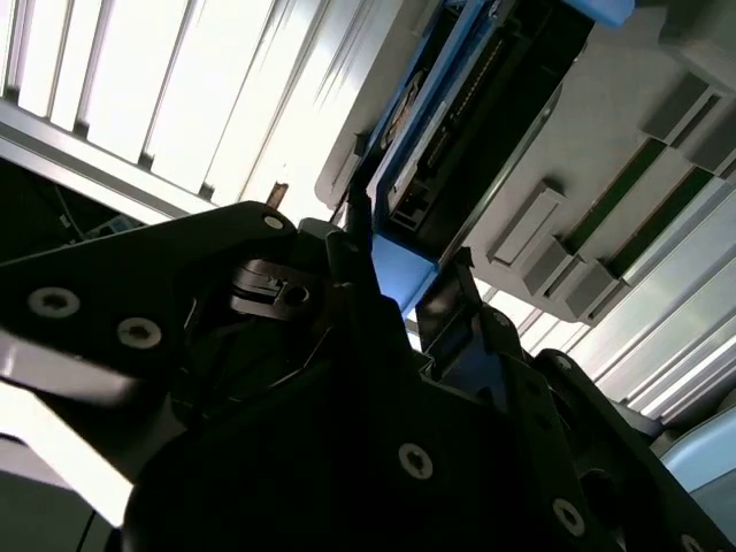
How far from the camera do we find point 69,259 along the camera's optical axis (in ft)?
0.239

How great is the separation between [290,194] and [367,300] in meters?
0.209

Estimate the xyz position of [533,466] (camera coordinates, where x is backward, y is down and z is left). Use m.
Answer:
(-0.071, 0.030, -0.026)

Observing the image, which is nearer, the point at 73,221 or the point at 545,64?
the point at 545,64

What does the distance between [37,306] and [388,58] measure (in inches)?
8.77

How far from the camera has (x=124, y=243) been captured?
8.1cm

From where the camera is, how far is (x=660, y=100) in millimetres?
246

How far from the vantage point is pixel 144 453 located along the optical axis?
0.201 ft

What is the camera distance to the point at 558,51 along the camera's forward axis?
0.338 feet

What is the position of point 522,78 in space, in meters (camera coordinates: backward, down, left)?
(-0.108, -0.047, -0.037)

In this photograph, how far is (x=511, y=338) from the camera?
0.115 m

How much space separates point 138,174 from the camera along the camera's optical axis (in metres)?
0.281

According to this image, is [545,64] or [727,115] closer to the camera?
[545,64]

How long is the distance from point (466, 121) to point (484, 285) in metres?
0.211

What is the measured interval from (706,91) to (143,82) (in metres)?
0.299

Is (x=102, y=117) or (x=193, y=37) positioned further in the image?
(x=102, y=117)

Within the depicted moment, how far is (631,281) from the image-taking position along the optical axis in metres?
0.312

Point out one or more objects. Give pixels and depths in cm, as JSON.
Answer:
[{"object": "pale grey-white panel", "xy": [52, 454], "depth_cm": 6.4}]
